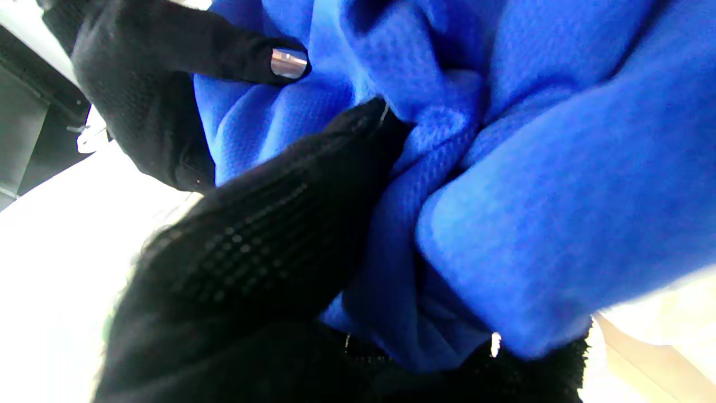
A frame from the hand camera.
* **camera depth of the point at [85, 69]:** 0.136m.
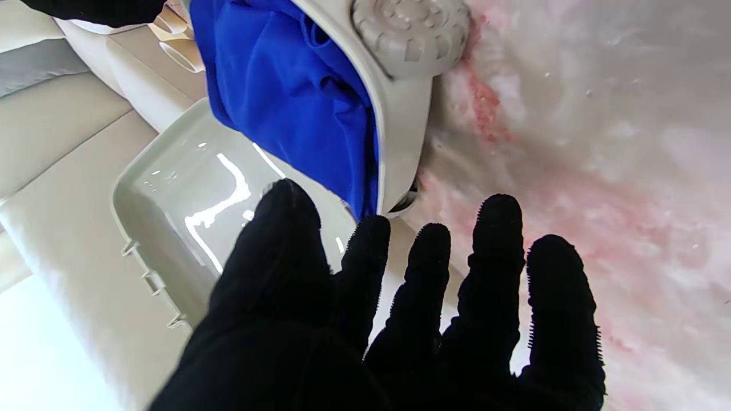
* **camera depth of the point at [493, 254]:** 0.116m.
